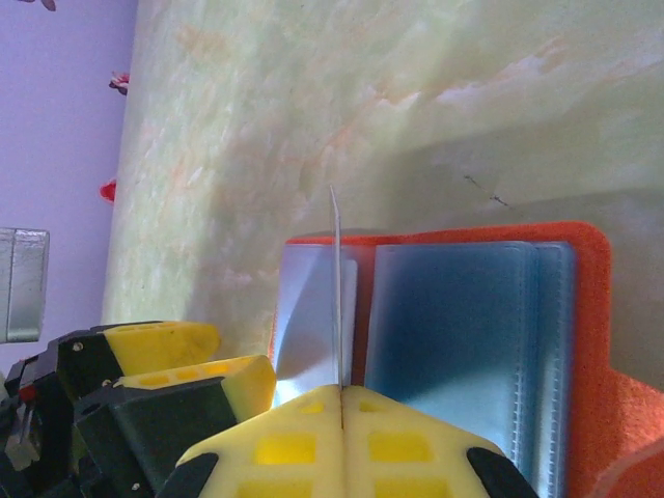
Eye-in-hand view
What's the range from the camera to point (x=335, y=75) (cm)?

Looking through the camera, point (x=335, y=75) is about 18.9 cm away.

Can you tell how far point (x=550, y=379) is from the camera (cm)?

Measured from the camera, point (x=550, y=379) is 9.6 cm away.

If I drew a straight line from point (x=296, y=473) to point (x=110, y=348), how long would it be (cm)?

Going straight from point (x=296, y=473) to point (x=110, y=348) covers 19.7 cm.

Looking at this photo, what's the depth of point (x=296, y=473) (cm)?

Seen from the camera, point (x=296, y=473) lies at a depth of 6.0 cm.

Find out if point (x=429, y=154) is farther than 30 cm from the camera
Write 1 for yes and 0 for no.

0

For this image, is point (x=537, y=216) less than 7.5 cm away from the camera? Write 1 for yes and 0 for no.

0

